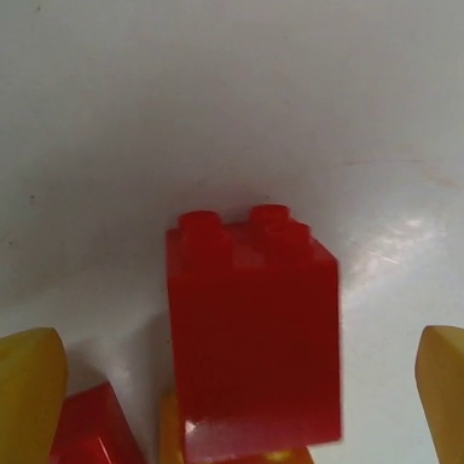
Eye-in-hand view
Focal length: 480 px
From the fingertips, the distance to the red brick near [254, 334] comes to 0.01 metres.
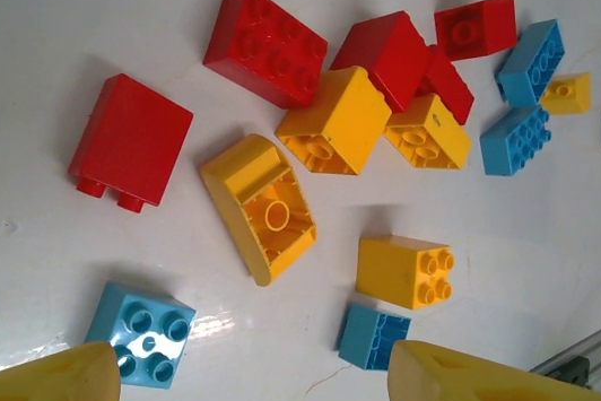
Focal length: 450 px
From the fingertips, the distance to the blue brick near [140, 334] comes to 0.08 metres.
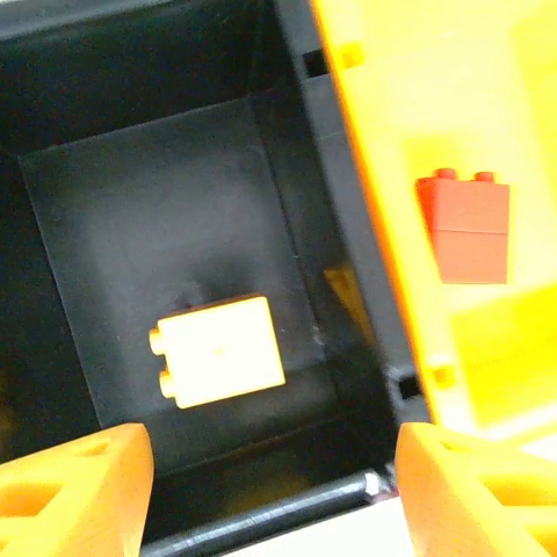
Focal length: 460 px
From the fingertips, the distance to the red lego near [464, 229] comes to 0.12 metres.
